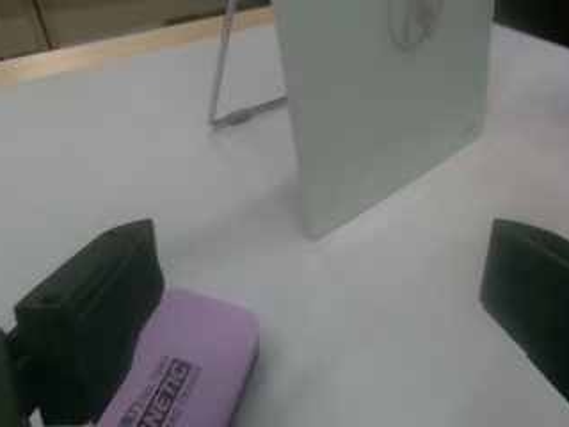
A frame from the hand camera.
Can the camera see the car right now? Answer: no
Order the eraser and the spot at pixel (415, 260) by distance to the camera: which is closest? Answer: the eraser
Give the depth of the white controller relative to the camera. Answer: not in the image
